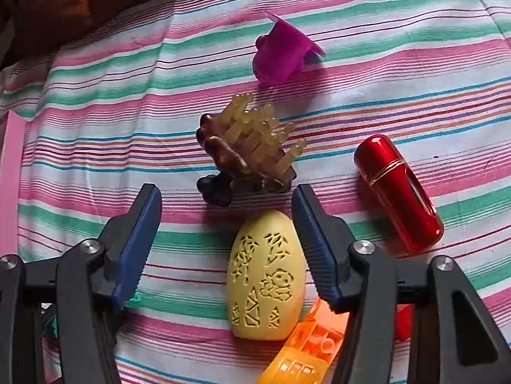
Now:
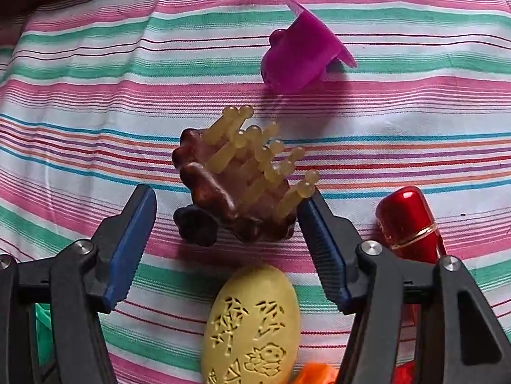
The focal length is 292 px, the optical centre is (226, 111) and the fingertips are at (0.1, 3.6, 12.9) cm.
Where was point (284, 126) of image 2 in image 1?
[277, 109]
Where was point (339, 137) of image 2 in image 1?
[320, 110]
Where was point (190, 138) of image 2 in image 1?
[208, 121]
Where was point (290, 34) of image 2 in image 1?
[270, 40]
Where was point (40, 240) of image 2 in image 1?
[84, 231]
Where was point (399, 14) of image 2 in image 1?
[364, 8]
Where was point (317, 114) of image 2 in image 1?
[301, 96]
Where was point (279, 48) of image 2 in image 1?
[263, 52]
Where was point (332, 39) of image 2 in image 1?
[304, 38]
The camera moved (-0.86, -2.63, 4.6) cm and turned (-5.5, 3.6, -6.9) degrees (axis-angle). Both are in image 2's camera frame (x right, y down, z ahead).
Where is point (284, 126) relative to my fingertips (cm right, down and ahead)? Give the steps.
Match in image 1: (277, 109)
Lens distortion: small
With the camera's turn undone = (277, 109) rotated by (5.5, -3.6, 6.9) degrees = (260, 86)
Disparity in y = 86 − 126 = -40 px
Pixels from centre = 86 − 111 = -25 px
Depth = (focal length × move down − pixels from centre × move ahead) ÷ disparity = (292 × (-2.63) − (-25) × 4.6) ÷ (-40) = (-767.96 − (-115)) ÷ (-40) = -652.96 ÷ (-40) = 16.3 cm
Right of the camera = (x − centre x) × depth ÷ focal length = (284 − 226) × 16.3 ÷ 292 = 3.2 cm
Down from the camera = (y − centre y) × depth ÷ focal length = (126 − 111) × 16.3 ÷ 292 = 0.8 cm
From the fingertips = (right, down, depth) − fingertips = (3.2, 0.8, 16.3) − (0.1, 3.6, 12.9) = (3.1, -2.8, 3.4) cm
Between the fingers? no
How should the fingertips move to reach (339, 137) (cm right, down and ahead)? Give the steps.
Match in image 1: (320, 110)
Lens distortion: small
With the camera's turn undone = (320, 110) rotated by (5.5, -3.6, 6.9) degrees = (302, 92)
Disparity in y = 92 − 137 = -45 px
Pixels from centre = 92 − 111 = -19 px
Depth = (focal length × move down − pixels from centre × move ahead) ÷ disparity = (292 × (-2.63) − (-19) × 4.6) ÷ (-45) = (-767.96 − (-87.4)) ÷ (-45) = -680.56 ÷ (-45) = 15.1 cm
Right of the camera ≈ 6.2 cm
Down from the camera ≈ 1.4 cm
From the fingertips = (right, down, depth) − fingertips = (6.2, 1.4, 15.1) − (0.1, 3.6, 12.9) = (6.1, -2.2, 2.2) cm
Between the fingers? no
